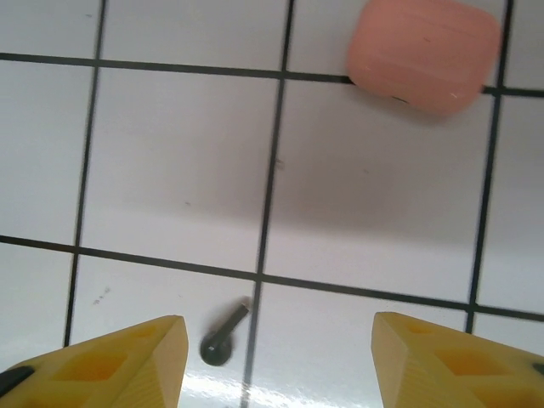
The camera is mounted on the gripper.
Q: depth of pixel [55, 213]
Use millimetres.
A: 180 millimetres
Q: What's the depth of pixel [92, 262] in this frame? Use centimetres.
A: 17.7 centimetres
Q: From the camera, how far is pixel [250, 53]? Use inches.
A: 6.6 inches
